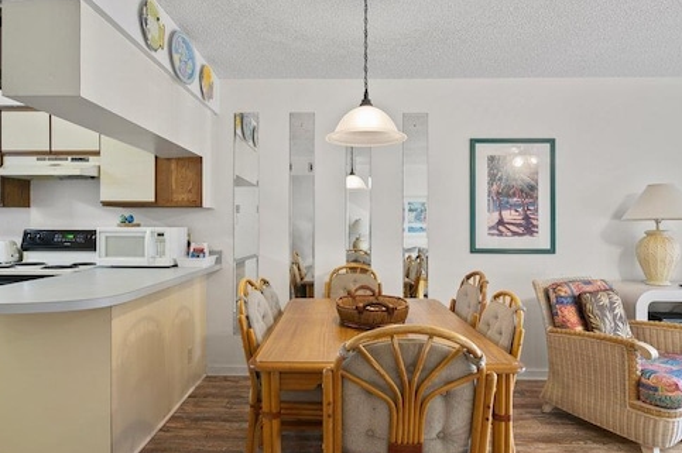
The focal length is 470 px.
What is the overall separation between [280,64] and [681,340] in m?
3.28

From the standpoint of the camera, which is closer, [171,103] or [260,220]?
[171,103]

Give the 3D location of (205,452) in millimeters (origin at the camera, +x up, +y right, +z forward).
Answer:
(-1210, -728, 2474)

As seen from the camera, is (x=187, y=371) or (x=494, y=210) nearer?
(x=187, y=371)

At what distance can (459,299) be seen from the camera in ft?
9.07

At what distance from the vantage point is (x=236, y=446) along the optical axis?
255cm

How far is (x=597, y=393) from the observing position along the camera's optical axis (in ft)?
8.96

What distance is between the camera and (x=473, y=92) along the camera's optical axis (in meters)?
3.89

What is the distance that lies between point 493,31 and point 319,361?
2409 mm

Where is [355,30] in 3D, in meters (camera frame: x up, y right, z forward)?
(1.24, 0.09, 2.95)

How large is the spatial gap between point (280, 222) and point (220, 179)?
61 centimetres

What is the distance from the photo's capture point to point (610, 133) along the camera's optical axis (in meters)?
3.87

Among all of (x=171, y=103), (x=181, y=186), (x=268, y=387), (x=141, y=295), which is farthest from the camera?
(x=181, y=186)

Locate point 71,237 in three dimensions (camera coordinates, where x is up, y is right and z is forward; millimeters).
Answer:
(-91, -2166, 3677)

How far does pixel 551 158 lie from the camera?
152 inches

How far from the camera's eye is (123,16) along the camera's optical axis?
220cm

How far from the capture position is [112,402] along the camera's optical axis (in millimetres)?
2184

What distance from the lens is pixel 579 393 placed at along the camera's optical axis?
2843 mm

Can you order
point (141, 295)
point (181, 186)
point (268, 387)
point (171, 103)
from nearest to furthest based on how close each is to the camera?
point (268, 387) → point (141, 295) → point (171, 103) → point (181, 186)

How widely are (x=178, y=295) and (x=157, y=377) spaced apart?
0.58 metres

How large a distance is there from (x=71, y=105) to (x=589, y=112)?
374 centimetres

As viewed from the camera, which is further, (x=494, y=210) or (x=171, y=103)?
(x=494, y=210)

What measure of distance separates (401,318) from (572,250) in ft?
7.60
